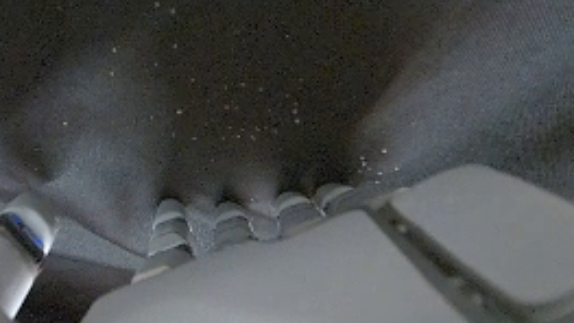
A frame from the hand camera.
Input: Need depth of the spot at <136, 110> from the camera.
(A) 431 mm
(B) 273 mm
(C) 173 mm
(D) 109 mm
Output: D
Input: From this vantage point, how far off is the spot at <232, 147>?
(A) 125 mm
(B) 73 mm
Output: A
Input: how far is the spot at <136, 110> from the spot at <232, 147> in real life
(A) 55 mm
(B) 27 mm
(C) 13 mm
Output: B
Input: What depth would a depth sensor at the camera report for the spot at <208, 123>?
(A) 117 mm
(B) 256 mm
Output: A
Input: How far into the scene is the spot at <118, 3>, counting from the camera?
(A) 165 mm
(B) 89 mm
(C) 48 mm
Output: B
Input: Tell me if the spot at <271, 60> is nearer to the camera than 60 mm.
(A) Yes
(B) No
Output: B
